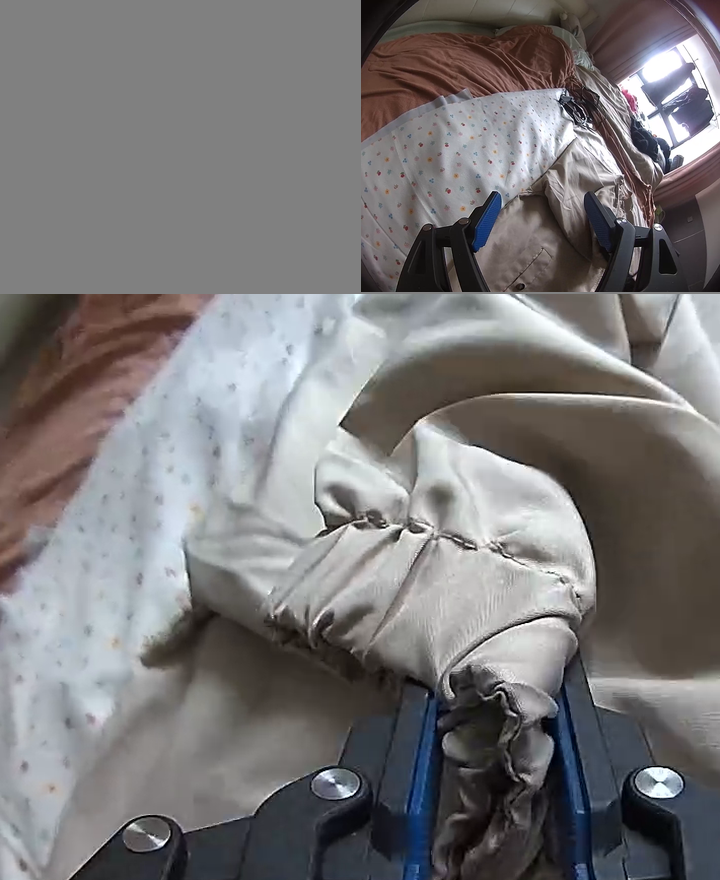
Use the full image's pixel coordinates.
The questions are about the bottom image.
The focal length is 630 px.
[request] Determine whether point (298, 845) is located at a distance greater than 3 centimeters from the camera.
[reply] yes
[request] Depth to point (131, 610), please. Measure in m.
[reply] 0.318 meters
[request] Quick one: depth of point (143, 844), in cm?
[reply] 7.3 centimeters
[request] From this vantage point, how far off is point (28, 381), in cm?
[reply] 68.0 centimeters
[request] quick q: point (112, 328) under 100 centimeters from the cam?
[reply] yes
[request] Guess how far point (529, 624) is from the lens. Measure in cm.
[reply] 10.6 centimeters
